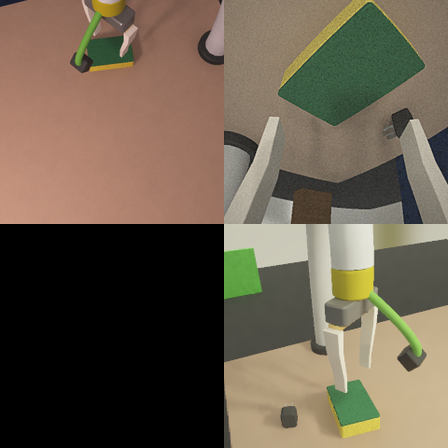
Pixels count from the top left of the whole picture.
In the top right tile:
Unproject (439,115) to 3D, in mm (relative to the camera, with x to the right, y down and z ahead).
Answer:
(153, 9, 235)

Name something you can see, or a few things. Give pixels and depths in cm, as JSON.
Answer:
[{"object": "plug", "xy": [399, 123], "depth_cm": 20.7}, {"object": "sponge", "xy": [350, 64], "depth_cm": 12.5}]

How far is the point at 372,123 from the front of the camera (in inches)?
9.60

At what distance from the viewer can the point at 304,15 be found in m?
0.13

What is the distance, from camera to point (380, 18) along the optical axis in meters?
0.10

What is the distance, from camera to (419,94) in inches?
7.88

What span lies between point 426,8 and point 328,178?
410mm

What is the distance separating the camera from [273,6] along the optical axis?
0.390 feet

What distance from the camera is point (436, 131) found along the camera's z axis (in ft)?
0.88

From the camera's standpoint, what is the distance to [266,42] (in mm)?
145

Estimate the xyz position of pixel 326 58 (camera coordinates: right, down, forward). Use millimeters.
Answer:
(-7, -38, 121)

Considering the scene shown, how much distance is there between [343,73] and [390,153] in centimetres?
23.6

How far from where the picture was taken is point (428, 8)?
0.389 feet
